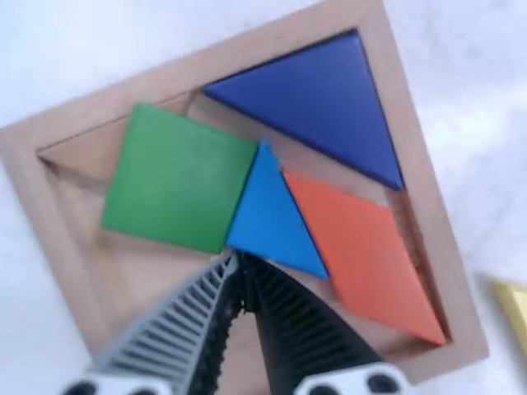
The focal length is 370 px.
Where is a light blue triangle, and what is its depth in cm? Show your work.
Position in the image: (272, 217)
Opposite edges: (225, 241), (297, 208)
Size in pixels = √((297 - 225)² + (241 - 208)²) = 79 px
Actual size ≈ 2.4 cm
Distance from the camera = focal length × actual size / size in pixels = 370 × 2.4 / 79 = 11.2 cm
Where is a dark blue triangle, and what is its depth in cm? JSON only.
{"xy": [317, 94], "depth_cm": 10.9}
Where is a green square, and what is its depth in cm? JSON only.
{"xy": [177, 180], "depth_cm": 11.1}
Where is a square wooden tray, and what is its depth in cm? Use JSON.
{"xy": [424, 164], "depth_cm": 11.3}
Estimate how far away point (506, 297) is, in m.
0.123
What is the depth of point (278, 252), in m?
0.115
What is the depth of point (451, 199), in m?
0.124
